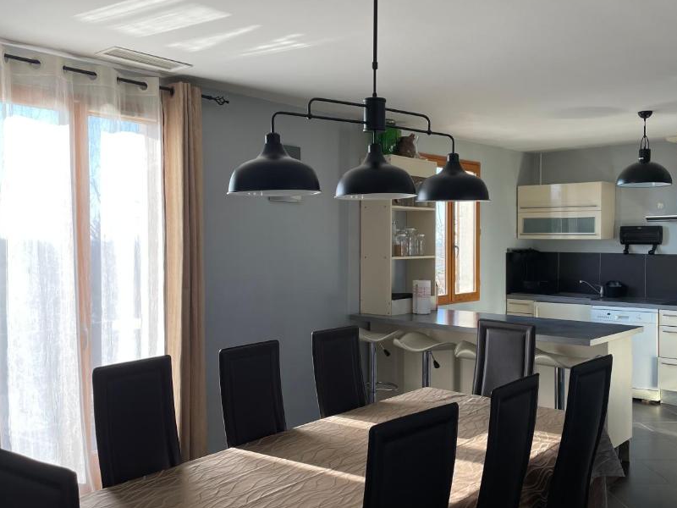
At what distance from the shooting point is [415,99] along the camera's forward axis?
451cm

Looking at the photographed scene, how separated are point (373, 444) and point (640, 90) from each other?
3.36 meters

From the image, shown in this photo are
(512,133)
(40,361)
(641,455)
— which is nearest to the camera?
(40,361)

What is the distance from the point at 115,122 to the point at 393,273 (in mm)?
2514

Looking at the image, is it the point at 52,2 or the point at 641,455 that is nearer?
the point at 52,2

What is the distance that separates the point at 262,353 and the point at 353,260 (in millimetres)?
2196

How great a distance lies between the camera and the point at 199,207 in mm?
4007

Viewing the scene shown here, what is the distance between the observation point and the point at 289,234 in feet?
15.7

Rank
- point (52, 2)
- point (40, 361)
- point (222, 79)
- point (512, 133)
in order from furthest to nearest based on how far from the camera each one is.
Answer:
point (512, 133), point (222, 79), point (40, 361), point (52, 2)

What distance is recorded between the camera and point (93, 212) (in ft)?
11.9

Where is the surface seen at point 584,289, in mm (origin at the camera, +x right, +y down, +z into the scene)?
(2606, 373, 7156)

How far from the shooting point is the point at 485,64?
11.7 feet

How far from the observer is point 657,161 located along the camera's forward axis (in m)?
6.40

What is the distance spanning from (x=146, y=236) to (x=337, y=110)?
70.7 inches

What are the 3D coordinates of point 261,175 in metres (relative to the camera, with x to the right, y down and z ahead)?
(-0.27, -0.27, 2.38)

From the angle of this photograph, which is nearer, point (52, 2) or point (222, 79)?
point (52, 2)

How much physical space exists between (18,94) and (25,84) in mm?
62

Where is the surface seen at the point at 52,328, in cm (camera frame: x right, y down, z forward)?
(-141, 37, 339)

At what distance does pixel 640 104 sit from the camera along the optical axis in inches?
180

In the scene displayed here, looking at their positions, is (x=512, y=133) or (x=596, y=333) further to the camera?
(x=512, y=133)

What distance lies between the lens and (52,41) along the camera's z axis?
325 centimetres

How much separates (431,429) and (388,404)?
1.61 m

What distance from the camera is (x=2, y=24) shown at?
297cm
